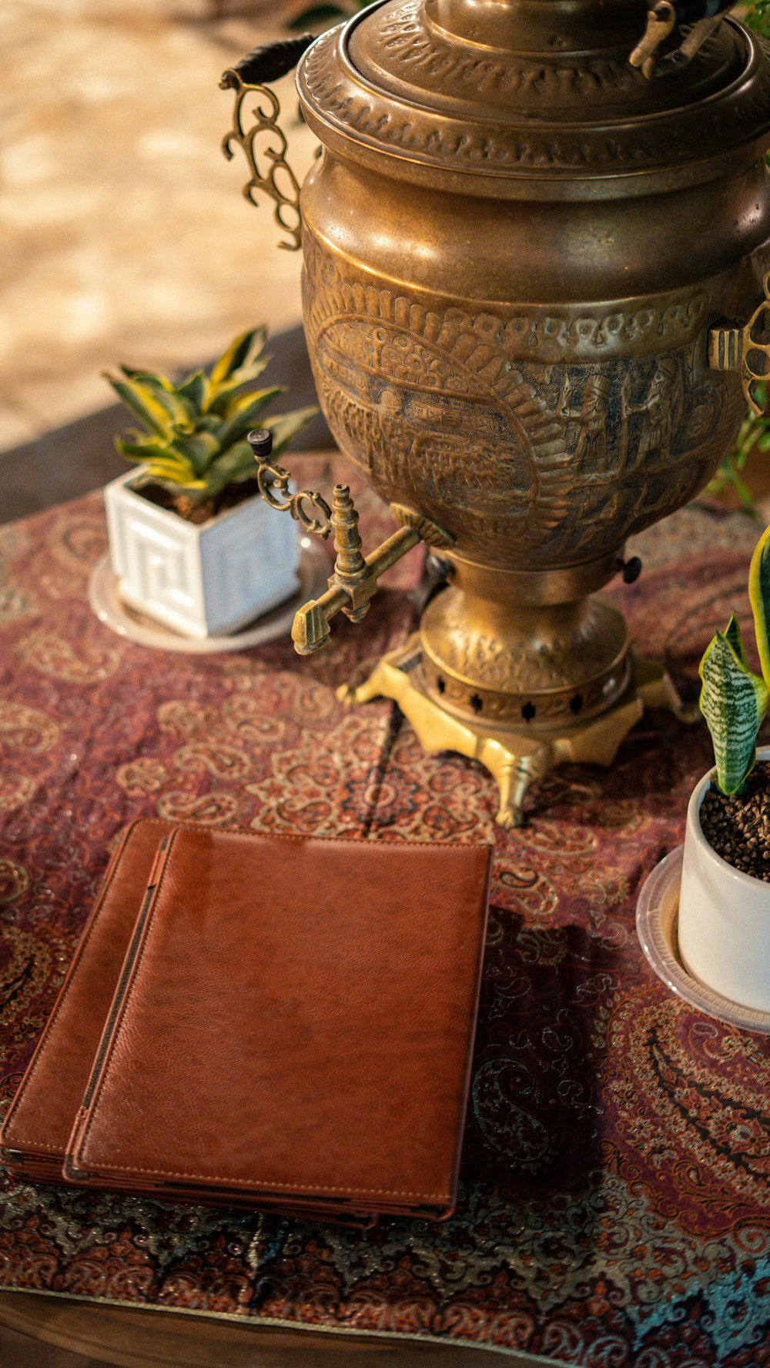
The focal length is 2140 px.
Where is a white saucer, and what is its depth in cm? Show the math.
Location: (207, 644)
Edge pixels: (100, 620), (322, 593)
Size in pixels = √((322 − 100)² + (620 − 593)²) = 224 px
Actual size ≈ 12.0 cm
Depth = focal length × actual size / size in pixels = 2140 × 12.0 / 224 = 114.6 cm
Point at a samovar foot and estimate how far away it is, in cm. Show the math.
Location: (509, 742)
Edge pixels: (336, 695), (692, 720)
Size in pixels = √((692 − 336)² + (720 − 695)²) = 357 px
Actual size ≈ 17.6 cm
Depth = focal length × actual size / size in pixels = 2140 × 17.6 / 357 = 105.5 cm
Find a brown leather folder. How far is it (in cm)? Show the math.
Location: (294, 1026)
Edge pixels: (97, 1186), (483, 846)
Size in pixels = √((483 − 97)² + (1186 − 846)²) = 514 px
Actual size ≈ 21.1 cm
Depth = focal length × actual size / size in pixels = 2140 × 21.1 / 514 = 87.8 cm
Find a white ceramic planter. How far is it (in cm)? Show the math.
Location: (200, 561)
Edge pixels: (109, 543), (299, 582)
Size in pixels = √((299 − 109)² + (582 − 543)²) = 194 px
Actual size ≈ 10.1 cm
Depth = focal length × actual size / size in pixels = 2140 × 10.1 / 194 = 111.4 cm
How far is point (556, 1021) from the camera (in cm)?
92.8
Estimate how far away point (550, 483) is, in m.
0.914
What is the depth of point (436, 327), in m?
0.890
